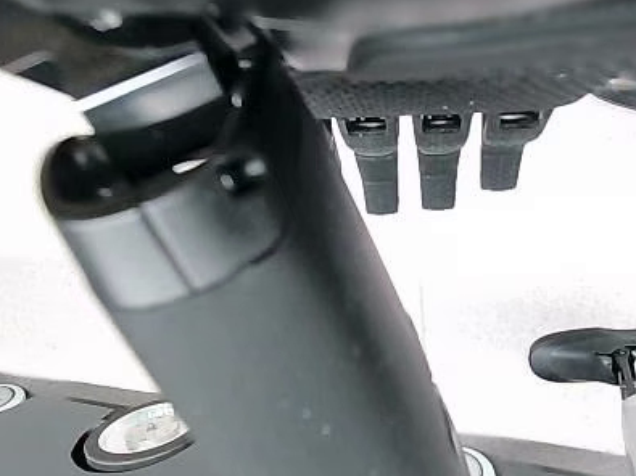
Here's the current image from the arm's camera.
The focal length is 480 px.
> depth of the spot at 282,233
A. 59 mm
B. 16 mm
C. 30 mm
A
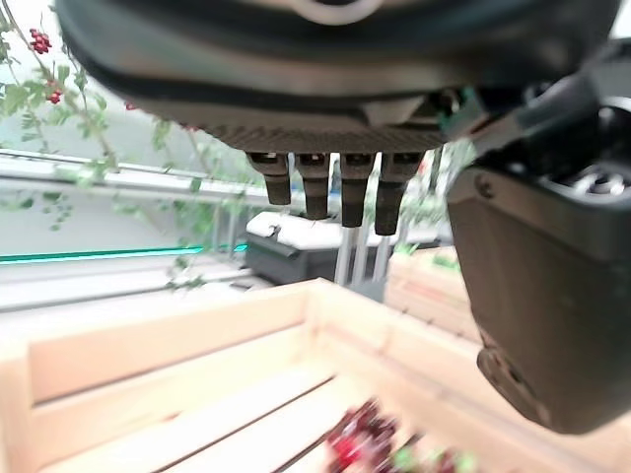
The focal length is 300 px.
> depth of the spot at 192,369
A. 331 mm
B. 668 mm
A
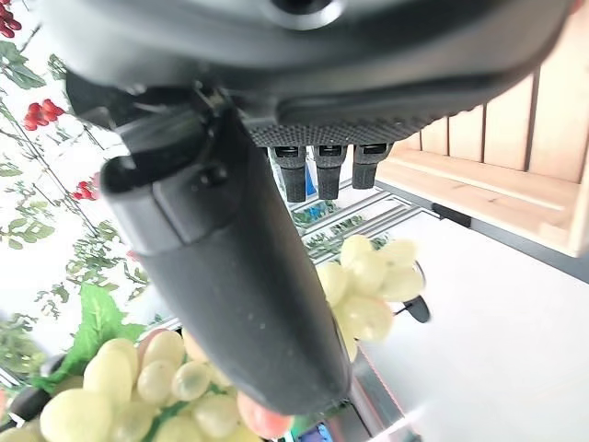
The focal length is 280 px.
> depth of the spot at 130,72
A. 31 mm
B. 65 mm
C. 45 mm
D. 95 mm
C
